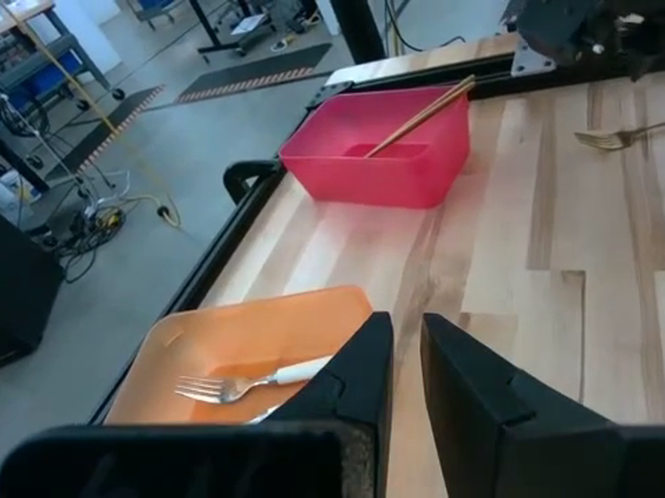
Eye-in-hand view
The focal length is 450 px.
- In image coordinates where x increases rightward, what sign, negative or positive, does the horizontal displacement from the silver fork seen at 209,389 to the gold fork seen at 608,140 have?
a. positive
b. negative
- a.
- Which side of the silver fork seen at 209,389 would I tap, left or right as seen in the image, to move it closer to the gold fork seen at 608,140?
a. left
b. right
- a.
